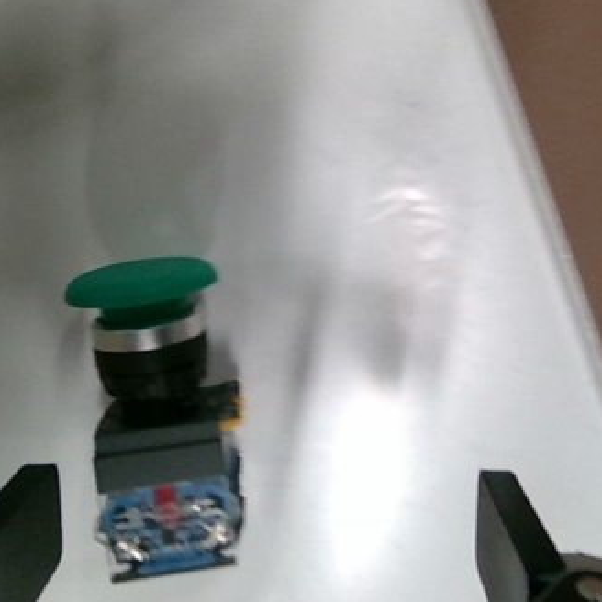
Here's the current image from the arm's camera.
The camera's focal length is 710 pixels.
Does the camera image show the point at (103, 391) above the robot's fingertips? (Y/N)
Y.
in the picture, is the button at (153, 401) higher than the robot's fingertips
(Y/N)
Y.
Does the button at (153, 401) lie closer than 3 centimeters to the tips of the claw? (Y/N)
N.
